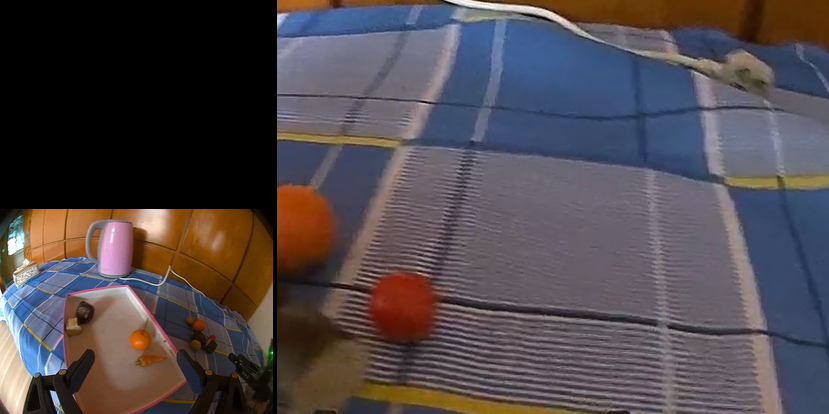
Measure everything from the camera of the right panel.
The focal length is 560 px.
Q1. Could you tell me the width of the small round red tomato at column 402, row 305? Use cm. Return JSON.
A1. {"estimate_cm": 2.5}

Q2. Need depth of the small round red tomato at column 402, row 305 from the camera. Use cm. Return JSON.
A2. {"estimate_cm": 19.5}

